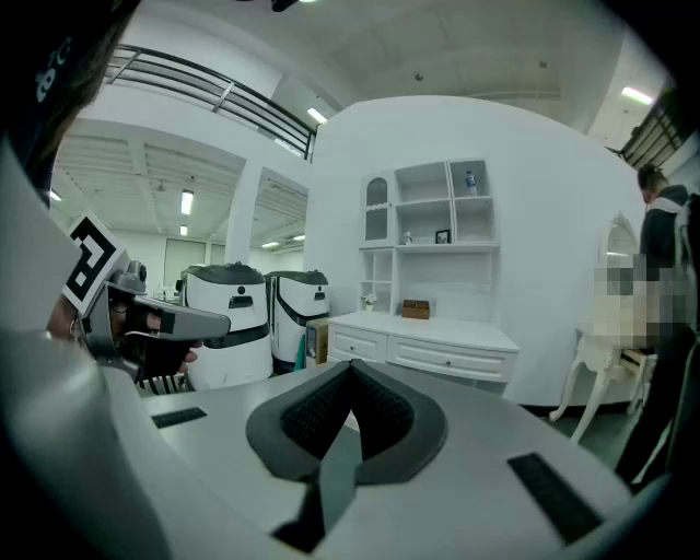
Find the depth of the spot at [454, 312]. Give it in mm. 1100 millimeters.
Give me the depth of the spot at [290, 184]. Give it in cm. 206.7 centimeters.
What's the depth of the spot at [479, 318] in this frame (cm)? 100.1 centimeters.
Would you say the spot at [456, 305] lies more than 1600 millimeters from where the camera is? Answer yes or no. No.
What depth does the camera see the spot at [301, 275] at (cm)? 147.0 centimeters.
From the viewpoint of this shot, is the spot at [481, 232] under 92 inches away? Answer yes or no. Yes.
